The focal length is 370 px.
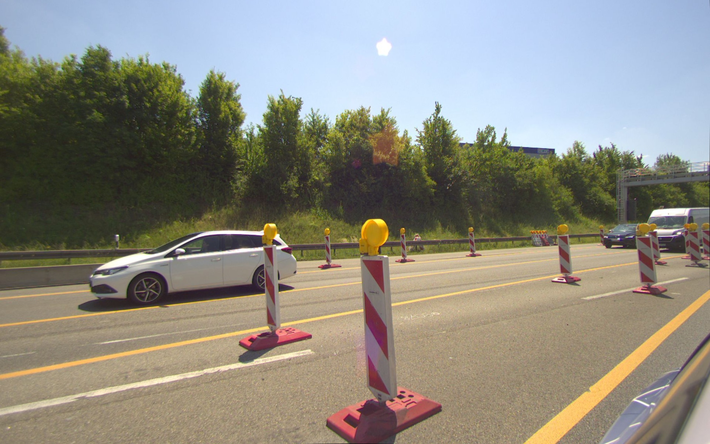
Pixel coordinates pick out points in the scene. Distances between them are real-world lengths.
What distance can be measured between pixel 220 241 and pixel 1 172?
1866cm

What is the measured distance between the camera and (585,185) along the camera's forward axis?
47531mm

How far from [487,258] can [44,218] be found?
22028 millimetres

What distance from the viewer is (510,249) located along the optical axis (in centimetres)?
2341

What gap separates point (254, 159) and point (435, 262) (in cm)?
1509

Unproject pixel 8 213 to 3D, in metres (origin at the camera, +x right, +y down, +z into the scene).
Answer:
(-16.54, -0.21, 17.75)

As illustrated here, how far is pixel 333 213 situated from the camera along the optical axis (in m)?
27.0

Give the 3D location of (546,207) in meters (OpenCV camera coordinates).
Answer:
(22.20, -1.13, 41.47)

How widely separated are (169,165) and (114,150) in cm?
410

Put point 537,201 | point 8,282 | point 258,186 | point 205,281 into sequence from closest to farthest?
point 205,281, point 8,282, point 258,186, point 537,201

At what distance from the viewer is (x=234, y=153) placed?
25.7 meters

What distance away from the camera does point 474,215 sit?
34.9 m

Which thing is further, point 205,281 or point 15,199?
point 15,199

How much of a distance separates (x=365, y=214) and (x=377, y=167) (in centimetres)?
424

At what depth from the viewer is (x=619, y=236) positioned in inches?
971

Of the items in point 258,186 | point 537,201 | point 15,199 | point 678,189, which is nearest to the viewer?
point 15,199

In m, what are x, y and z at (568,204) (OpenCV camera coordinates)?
(25.87, -1.55, 43.56)

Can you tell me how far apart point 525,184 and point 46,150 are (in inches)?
1573

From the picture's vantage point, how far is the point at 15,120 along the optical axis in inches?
765

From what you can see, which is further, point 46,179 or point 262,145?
point 262,145

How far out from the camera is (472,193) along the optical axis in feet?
119

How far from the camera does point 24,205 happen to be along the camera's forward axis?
61.3ft

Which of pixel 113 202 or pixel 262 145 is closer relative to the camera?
pixel 113 202
